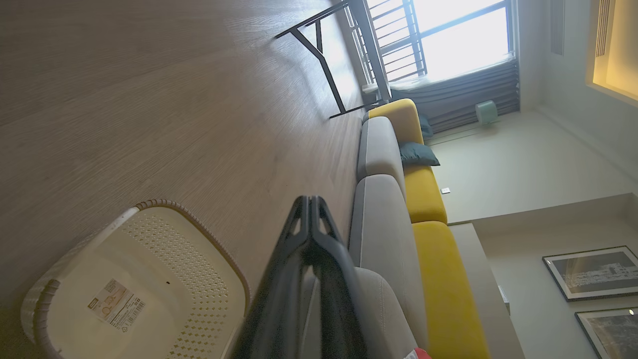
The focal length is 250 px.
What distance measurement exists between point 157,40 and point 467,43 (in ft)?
12.236

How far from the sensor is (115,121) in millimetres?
472

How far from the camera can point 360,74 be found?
345.6 cm

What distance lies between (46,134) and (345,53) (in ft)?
10.050

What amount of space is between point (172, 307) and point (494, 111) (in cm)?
381.8

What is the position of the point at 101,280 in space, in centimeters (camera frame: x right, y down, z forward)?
(-35.2, 17.7, 38.3)

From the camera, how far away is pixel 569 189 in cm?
208.9

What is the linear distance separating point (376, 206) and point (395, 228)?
0.232 meters

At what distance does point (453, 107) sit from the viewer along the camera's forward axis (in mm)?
3388

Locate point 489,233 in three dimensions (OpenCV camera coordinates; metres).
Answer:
(1.641, 0.580, 2.271)

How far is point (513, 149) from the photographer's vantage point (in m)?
2.762

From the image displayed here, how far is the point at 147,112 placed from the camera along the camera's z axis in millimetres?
541

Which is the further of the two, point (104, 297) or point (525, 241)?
point (525, 241)

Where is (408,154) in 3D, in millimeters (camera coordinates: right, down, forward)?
(999, -190, 2655)

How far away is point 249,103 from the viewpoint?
90.9 cm

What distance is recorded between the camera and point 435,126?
3577 millimetres

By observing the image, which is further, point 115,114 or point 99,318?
point 115,114

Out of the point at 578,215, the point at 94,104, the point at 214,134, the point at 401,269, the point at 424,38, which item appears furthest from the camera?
the point at 424,38

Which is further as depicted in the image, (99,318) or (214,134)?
(214,134)

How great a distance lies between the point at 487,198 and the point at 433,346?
1.642m

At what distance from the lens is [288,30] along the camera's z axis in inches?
49.87

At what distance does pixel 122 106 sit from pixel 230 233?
39.0 centimetres

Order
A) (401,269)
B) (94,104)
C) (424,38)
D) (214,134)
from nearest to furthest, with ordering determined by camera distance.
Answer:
1. (94,104)
2. (214,134)
3. (401,269)
4. (424,38)
